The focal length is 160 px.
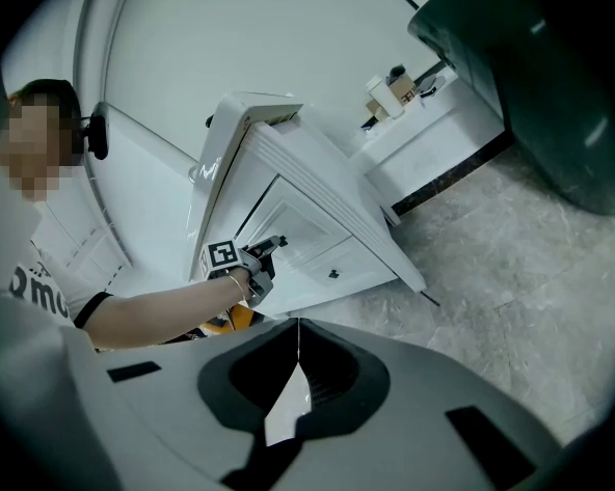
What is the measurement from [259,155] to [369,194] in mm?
532

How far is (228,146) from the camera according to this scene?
217 millimetres

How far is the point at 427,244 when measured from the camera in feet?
1.96

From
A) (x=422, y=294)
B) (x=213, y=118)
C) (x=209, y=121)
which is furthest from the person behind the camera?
(x=422, y=294)

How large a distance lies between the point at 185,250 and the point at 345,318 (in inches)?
30.56

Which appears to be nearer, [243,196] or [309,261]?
[243,196]

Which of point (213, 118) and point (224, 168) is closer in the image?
point (213, 118)

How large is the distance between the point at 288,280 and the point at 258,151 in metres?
0.47

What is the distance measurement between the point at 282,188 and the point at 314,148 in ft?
0.78

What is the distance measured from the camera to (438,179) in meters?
0.60

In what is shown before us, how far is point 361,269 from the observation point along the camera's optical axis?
479 millimetres

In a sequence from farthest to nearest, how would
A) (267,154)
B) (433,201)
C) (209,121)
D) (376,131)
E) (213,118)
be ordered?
(433,201) → (376,131) → (209,121) → (267,154) → (213,118)

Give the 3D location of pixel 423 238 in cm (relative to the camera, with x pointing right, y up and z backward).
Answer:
(52.9, 3.1, -62.8)

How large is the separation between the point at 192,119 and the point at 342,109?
91.0cm

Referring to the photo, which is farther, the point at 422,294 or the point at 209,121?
the point at 422,294

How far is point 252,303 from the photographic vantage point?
31.7 centimetres

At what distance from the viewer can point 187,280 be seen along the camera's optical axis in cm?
75.3

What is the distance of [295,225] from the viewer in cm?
38.1

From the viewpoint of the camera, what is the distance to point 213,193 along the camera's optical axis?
31.0 cm

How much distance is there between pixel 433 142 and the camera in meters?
0.50

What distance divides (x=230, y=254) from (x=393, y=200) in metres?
0.79

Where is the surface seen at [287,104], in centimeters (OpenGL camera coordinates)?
(-4.8, 35.7, -31.3)

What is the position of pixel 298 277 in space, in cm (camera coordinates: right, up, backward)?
(-3.2, -11.9, -57.2)
